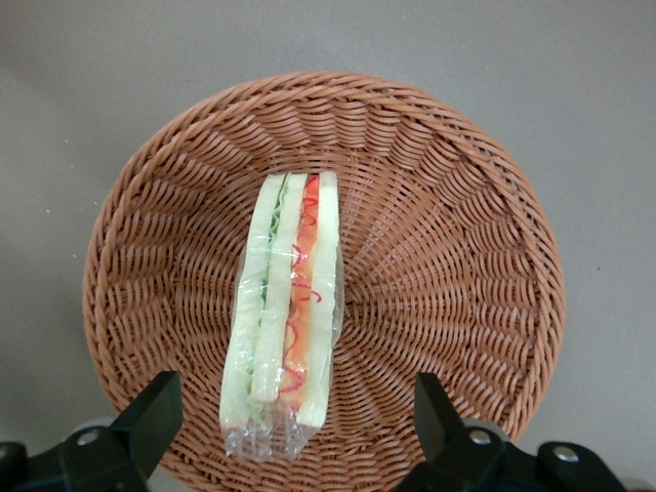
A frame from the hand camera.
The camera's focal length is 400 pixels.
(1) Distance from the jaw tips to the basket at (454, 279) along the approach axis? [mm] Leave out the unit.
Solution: 117
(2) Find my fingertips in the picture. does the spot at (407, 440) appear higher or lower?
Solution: lower
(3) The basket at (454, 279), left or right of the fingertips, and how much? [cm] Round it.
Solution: 10 right
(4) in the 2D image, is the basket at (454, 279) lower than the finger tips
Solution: no
